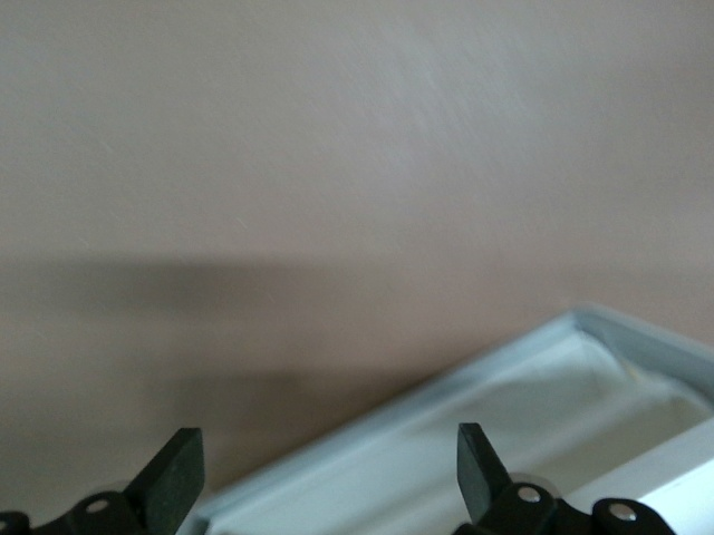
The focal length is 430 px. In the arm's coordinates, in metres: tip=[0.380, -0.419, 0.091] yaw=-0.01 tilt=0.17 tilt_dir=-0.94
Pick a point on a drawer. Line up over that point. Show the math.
Drawer: pixel (536, 412)
Going straight down, the gripper lands at: (326, 339)
Offset right in the picture ≈ 0.118 m
Offset up in the picture ≈ -0.039 m
Picture right, in the arm's axes = (cos(yaw), sin(yaw)) = (cos(-0.01), sin(-0.01)) = (1.000, -0.010)
Picture up, in the arm's axes = (-sin(yaw), cos(yaw)) = (0.010, 1.000)
Move = offset right * picture right + offset up * picture up = 0.118 * (1.000, -0.010) + (-0.039) * (0.010, 1.000) = (0.118, -0.040) m
Goal = tip + move = (0.380, -0.419) + (0.118, -0.040) = (0.498, -0.459) m
Distance to move = sqrt(0.118^2 + (-0.040)^2) = 0.125 m
Lined up before moving (within 0.02 m)? 0.125 >= 0.02, so no
